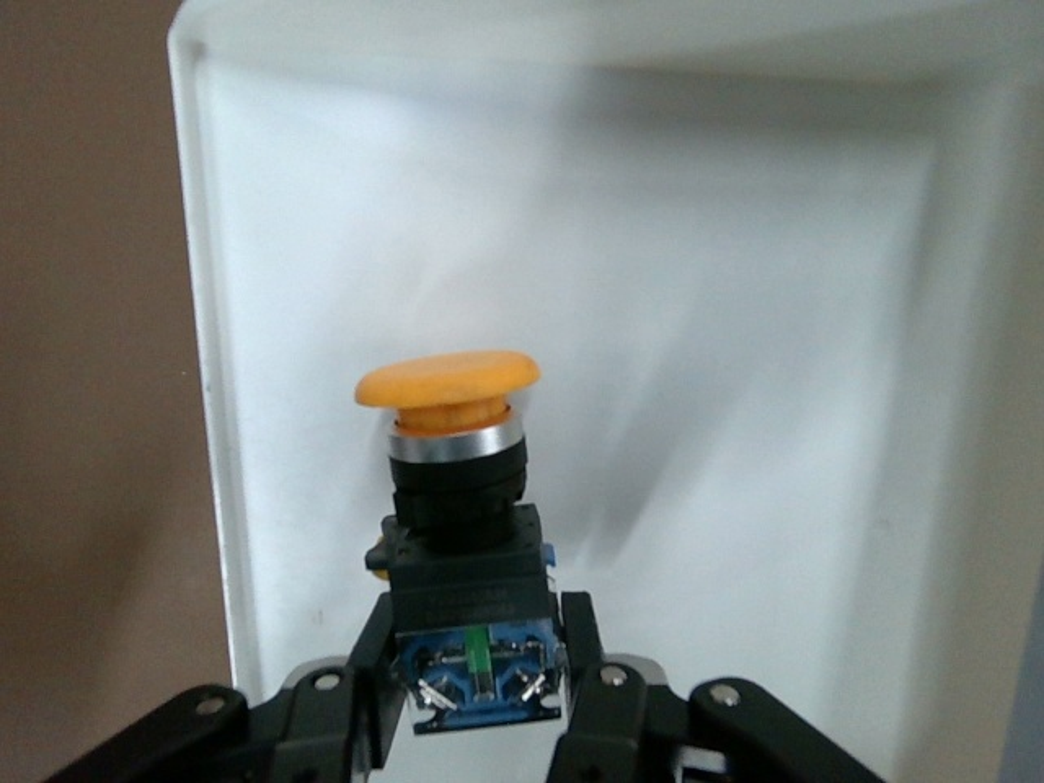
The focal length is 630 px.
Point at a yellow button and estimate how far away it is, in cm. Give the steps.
Position in the image: (447, 392)
Edges: (365, 405), (536, 381)
Apparent size = √((536 - 365)² + (405 - 381)²) = 173 px
True size ≈ 3.8 cm
Depth = focal length · true size / apparent size = 630 · 3.8 / 173 = 13.8 cm
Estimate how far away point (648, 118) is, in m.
0.166
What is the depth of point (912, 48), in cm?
16.1
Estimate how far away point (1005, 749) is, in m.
0.194
